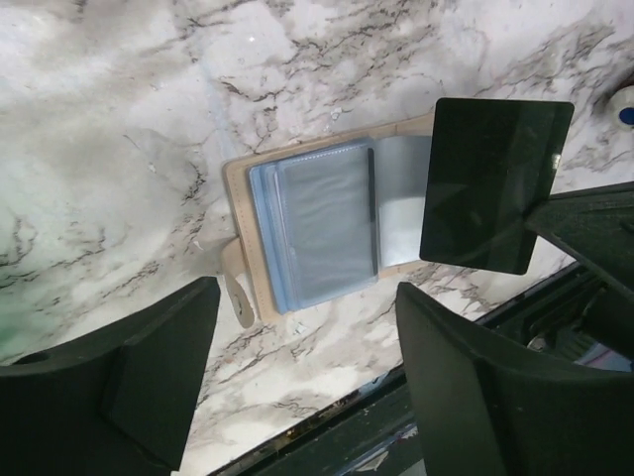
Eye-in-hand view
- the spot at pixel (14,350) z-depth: 19 cm
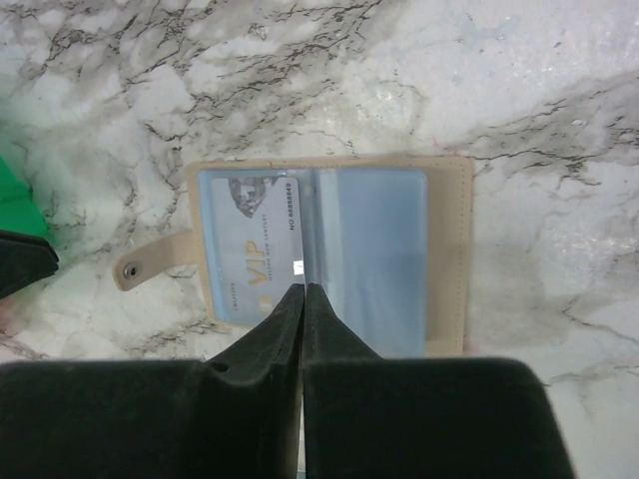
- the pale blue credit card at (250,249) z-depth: 22 cm
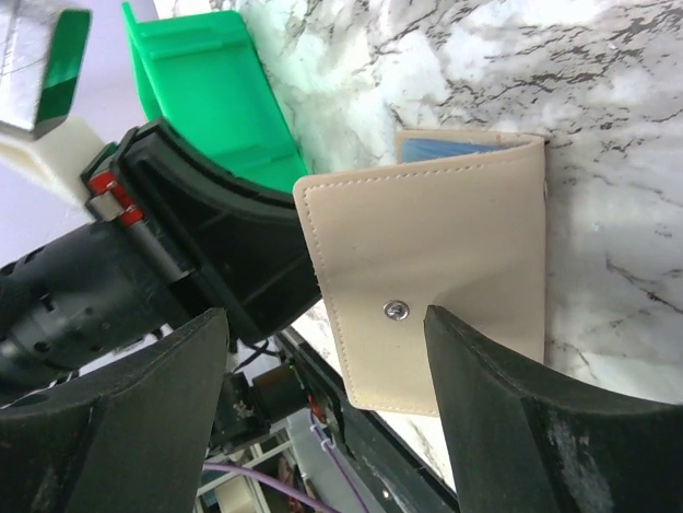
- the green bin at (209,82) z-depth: 30 cm
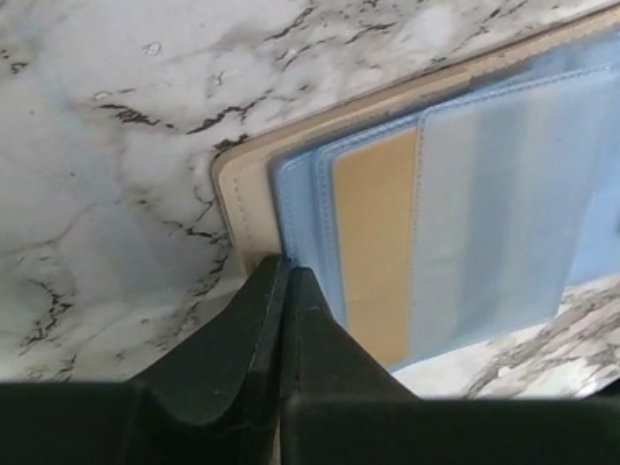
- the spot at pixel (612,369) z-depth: 31 cm
